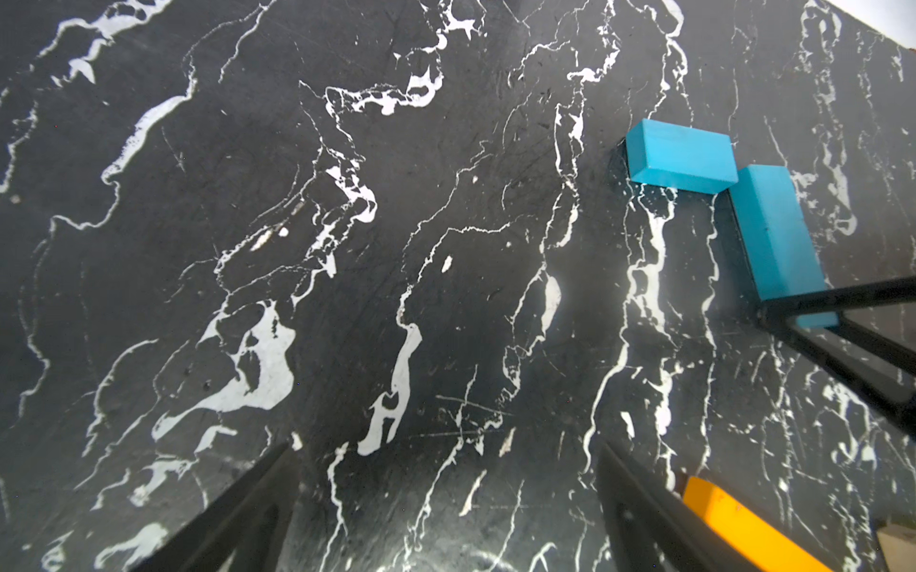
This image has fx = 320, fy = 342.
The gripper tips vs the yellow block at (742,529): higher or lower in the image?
Higher
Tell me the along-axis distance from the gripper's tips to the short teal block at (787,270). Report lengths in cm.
9.0cm
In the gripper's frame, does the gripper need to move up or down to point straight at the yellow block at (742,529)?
Down
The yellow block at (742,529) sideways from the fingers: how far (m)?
Right: 0.123m
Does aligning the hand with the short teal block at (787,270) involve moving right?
Yep
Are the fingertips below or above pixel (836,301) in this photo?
Below
